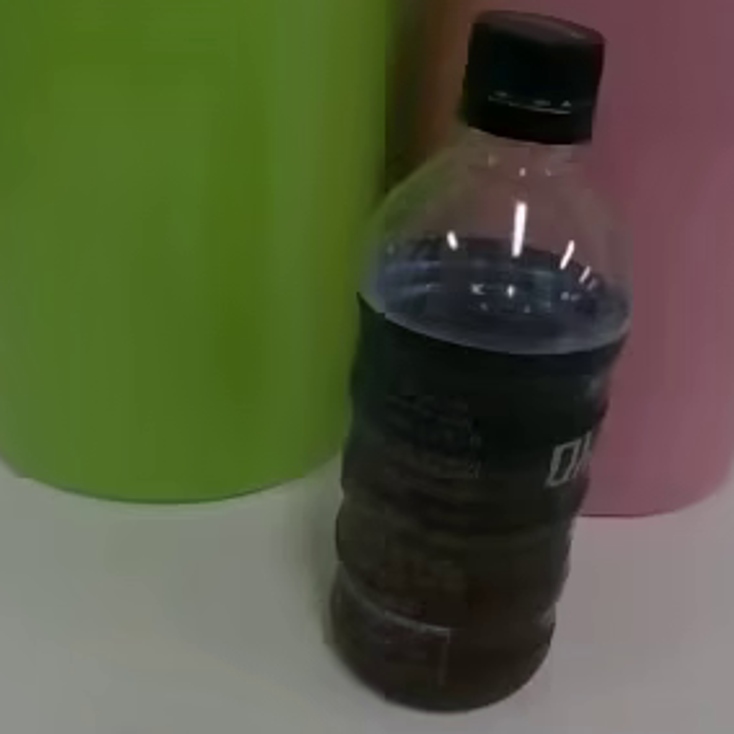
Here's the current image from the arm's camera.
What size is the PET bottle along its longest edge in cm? Approx. 18.6 centimetres
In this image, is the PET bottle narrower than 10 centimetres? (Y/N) Y
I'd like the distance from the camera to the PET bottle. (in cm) Approx. 24.0 centimetres
